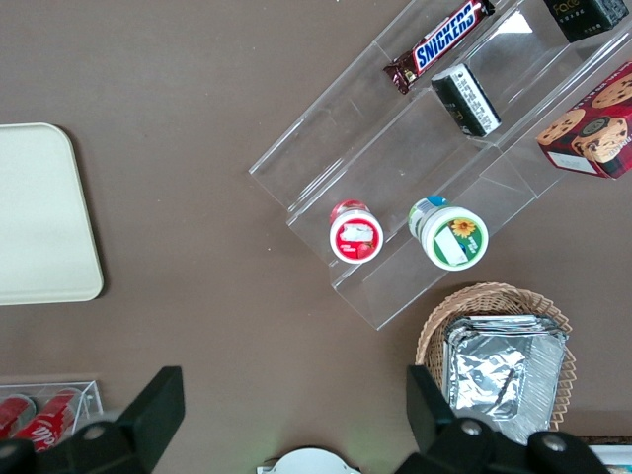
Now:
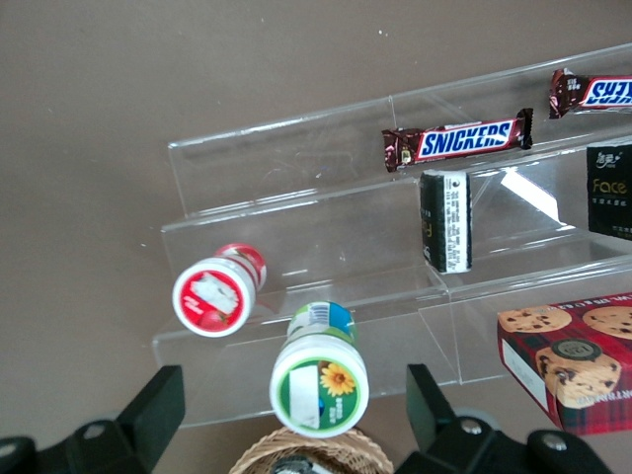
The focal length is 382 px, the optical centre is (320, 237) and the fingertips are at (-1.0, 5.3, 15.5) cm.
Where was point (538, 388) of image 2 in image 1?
[584, 164]
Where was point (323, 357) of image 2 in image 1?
[447, 219]
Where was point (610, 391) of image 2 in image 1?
[626, 137]
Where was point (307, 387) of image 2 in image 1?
[449, 241]
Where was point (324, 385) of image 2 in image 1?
[457, 234]
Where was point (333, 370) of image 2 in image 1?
[457, 223]
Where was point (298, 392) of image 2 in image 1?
[446, 247]
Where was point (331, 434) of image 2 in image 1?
[476, 260]
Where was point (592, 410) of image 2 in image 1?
[621, 154]
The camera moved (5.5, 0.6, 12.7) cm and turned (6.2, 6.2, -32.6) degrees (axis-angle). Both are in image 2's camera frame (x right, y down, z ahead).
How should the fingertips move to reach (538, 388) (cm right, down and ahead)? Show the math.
Same point in image 1: (584, 164)
Lens distortion: small
Corrected for the turn = (584, 164) rotated by (-6.2, -6.2, 32.6) degrees = (517, 340)
Parallax in y = 340 - 388 = -48 px
Pixels from centre = 340 - 237 = 103 px
Depth = (focal length * move down - pixels from centre * move ahead) / parallax = (382 * 0.6 - 103 * 12.7) / (-48) = (229.2 - 1308.1) / (-48) = -1078.9 / (-48) = 22.5 cm
Right of the camera ≈ 13.0 cm
Down from the camera ≈ 9.0 cm
From the fingertips = (right, down, depth) - fingertips = (13.0, 9.0, 22.5) - (-1.0, 5.3, 15.5) = (14.0, 3.7, 7.0) cm
Between the fingers? no
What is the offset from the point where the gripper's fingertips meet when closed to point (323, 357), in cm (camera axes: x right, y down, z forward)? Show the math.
Same point in image 1: (447, 219)
Lens distortion: small
Corrected for the turn = (447, 219) rotated by (-6.2, -6.2, 32.6) degrees = (384, 317)
Parallax in x = 384 - 323 = 61 px
Pixels from centre = 384 - 320 = 64 px
Depth = (focal length * move right - pixels from centre * move ahead) / parallax = (382 * 5.5 - 64 * 12.7) / 61 = (2101 - 812.8) / 61 = 1288.2 / 61 = 21.1 cm
Right of the camera = (x - centre x) * depth / focal length = (323 - 320) * 21.1 / 382 = 0.2 cm
Down from the camera = (y - centre y) * depth / focal length = (357 - 237) * 21.1 / 382 = 6.6 cm
From the fingertips = (right, down, depth) - fingertips = (0.2, 6.6, 21.1) - (-1.0, 5.3, 15.5) = (1.2, 1.3, 5.6) cm
Between the fingers? no
